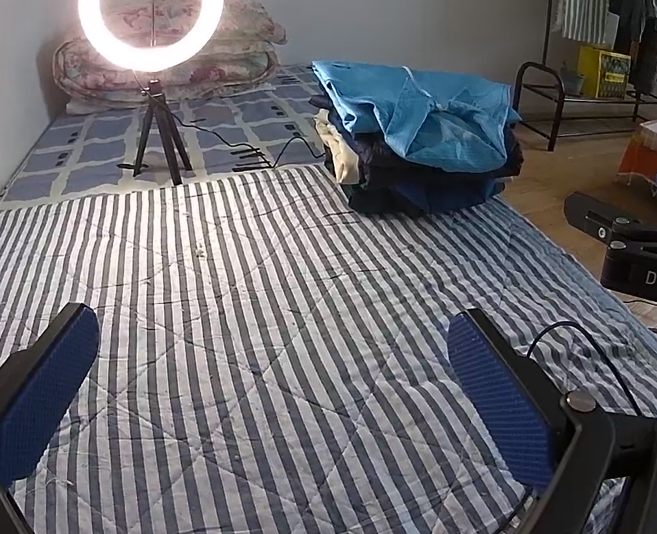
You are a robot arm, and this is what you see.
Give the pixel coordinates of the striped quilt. (241, 305)
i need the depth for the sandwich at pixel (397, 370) Not in this picture.
